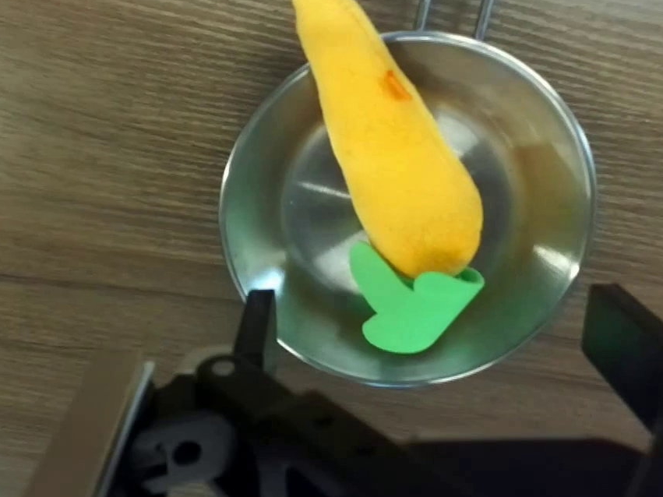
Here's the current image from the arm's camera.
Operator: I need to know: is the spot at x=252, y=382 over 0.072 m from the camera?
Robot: Yes
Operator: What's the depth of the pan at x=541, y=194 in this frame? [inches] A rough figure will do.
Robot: 9 in
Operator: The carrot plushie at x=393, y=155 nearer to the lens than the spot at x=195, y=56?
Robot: Yes
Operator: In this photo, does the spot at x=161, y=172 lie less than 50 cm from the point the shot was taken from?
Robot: Yes
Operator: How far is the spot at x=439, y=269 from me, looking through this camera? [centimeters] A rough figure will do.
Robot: 19 cm
